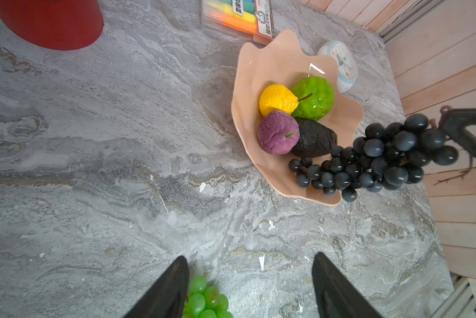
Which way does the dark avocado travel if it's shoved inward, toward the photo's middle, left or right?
left
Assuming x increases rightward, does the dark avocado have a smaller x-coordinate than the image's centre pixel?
no
